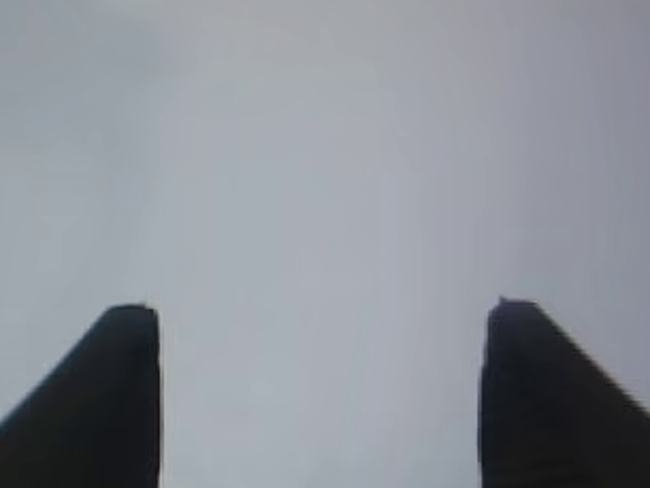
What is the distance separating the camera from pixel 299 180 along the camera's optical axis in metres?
0.361

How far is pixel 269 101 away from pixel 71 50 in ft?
0.247

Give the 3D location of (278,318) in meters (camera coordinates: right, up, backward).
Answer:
(-0.016, -0.025, -0.366)

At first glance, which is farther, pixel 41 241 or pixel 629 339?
pixel 41 241

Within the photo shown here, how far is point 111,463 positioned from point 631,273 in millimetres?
278

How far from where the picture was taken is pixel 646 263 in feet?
1.139

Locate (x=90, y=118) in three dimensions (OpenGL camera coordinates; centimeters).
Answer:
(-8.4, 4.5, -37.1)

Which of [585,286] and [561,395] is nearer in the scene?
[561,395]

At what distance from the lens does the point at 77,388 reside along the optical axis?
0.322ft

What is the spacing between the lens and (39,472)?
0.280ft

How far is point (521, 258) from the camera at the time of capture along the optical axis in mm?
353

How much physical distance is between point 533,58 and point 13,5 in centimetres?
18.6

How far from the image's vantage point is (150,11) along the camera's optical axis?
1.196 feet

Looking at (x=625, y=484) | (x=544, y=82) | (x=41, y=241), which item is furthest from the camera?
(x=41, y=241)

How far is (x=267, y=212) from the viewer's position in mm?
364

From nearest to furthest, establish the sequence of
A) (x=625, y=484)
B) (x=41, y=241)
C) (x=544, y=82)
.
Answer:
1. (x=625, y=484)
2. (x=544, y=82)
3. (x=41, y=241)

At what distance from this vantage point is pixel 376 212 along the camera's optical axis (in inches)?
14.11

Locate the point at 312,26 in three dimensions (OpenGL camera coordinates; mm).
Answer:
(-4, 75, -357)

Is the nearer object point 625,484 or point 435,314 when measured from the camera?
point 625,484

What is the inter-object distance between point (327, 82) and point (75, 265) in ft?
0.364

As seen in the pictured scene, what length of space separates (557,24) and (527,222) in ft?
0.219

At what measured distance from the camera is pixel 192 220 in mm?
368

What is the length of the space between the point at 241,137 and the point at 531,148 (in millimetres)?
99
